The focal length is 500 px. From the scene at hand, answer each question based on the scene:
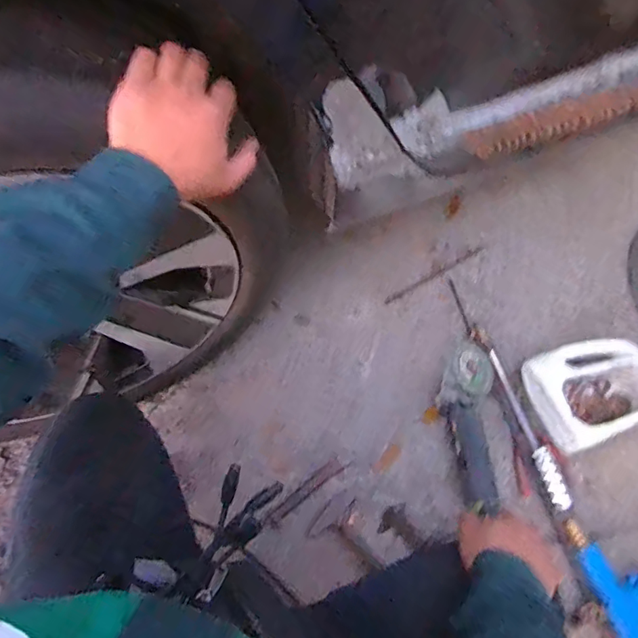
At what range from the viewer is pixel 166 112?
0.418 meters

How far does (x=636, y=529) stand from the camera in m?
0.852

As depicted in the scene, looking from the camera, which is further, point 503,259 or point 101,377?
point 503,259

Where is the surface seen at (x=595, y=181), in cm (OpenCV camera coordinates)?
(68.7, -34.1, 123.3)

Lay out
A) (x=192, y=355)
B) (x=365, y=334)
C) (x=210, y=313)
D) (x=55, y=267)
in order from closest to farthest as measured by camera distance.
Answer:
(x=55, y=267), (x=210, y=313), (x=192, y=355), (x=365, y=334)

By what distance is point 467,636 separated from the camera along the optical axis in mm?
432

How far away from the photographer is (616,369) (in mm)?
971

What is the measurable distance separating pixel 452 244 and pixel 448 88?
556 millimetres

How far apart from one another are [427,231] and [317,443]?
542mm

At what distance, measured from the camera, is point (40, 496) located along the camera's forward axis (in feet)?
2.499

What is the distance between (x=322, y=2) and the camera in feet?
1.727

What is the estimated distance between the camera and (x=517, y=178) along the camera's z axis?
1209 mm

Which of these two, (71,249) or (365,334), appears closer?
(71,249)

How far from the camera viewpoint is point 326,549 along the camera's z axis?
814 millimetres

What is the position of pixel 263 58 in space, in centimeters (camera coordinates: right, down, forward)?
(-6.6, -30.7, 58.4)

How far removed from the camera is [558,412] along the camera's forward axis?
890 mm

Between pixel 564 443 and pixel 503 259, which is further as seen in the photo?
pixel 503 259

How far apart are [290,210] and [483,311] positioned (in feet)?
1.725

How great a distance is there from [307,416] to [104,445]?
34.9 centimetres

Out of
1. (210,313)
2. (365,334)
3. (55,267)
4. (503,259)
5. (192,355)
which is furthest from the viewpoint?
(503,259)

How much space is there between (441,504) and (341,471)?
18.5 centimetres

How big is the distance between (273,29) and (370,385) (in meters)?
0.620

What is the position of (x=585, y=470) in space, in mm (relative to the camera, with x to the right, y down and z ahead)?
(488, 277, 908)
